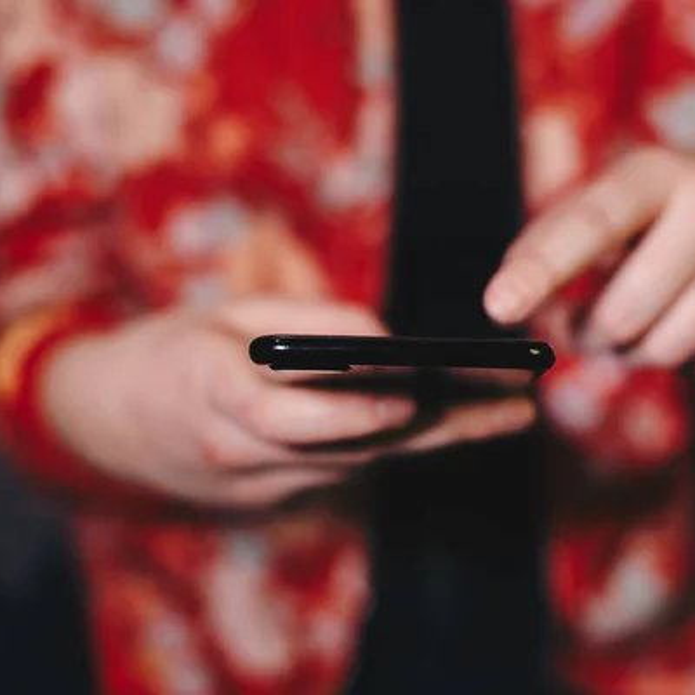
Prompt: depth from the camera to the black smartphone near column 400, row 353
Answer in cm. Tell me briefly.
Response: Estimated at 39.3cm.

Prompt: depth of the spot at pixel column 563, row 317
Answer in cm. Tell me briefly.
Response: Estimated at 51.4cm.

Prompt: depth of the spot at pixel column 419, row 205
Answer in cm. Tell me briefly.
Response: Estimated at 58.3cm.

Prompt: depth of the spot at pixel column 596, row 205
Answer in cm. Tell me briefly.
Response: Estimated at 46.1cm.

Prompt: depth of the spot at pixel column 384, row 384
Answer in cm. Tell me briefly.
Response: Estimated at 44.7cm.

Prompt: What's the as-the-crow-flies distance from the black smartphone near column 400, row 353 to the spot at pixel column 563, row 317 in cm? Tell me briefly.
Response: Best guess: 13.1cm.

